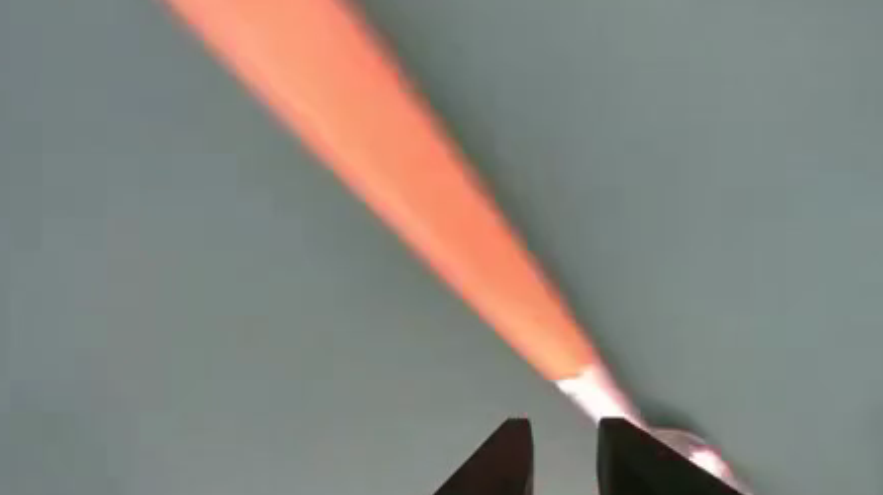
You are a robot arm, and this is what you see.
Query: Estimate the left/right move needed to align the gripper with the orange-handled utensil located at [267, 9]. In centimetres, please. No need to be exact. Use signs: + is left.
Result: 5
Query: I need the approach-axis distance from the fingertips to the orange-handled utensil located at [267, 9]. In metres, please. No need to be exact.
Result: 0.02
